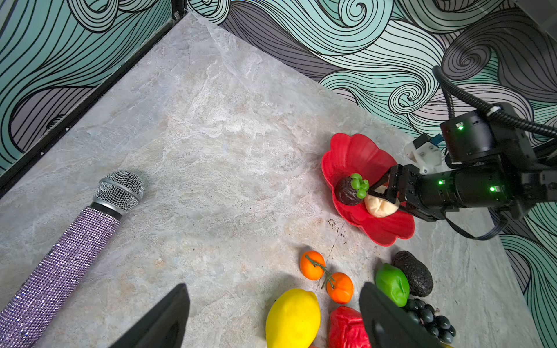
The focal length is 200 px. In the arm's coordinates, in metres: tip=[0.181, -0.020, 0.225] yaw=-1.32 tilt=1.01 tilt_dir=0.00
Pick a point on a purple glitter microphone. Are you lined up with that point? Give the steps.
Purple glitter microphone: at (60, 256)
Spot straight below the gripper: (214, 293)
Offset right in the image ≈ -0.167 m
Offset up in the image ≈ 0.033 m
Image right, in the arm's axes = (cos(yaw), sin(yaw)) = (cos(-1.32), sin(-1.32)) = (0.248, -0.969)
Image up, in the arm's axes = (-sin(yaw), cos(yaw)) = (0.969, 0.248)
Move = offset right · image right + offset up · image up = -0.167 · (0.248, -0.969) + 0.033 · (0.969, 0.248) = (-0.009, 0.170) m
Target = tip + move = (0.181, -0.020) + (-0.009, 0.170) = (0.172, 0.150) m
Distance to move = √((-0.009)² + 0.170²) = 0.170 m
Lined up (within 0.02 m)? 0.170 ≥ 0.02, so no
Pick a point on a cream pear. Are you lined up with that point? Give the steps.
Cream pear: at (378, 207)
Spot straight below the gripper: (214, 293)
Offset right in the image ≈ 0.306 m
Offset up in the image ≈ 0.143 m
Image right, in the arm's axes = (cos(yaw), sin(yaw)) = (cos(-1.32), sin(-1.32)) = (0.248, -0.969)
Image up, in the arm's axes = (-sin(yaw), cos(yaw)) = (0.969, 0.248)
Move = offset right · image right + offset up · image up = 0.306 · (0.248, -0.969) + 0.143 · (0.969, 0.248) = (0.214, -0.261) m
Target = tip + move = (0.181, -0.020) + (0.214, -0.261) = (0.395, -0.281) m
Distance to move = √(0.214² + (-0.261)²) = 0.338 m
Lined up (within 0.02 m)? 0.338 ≥ 0.02, so no
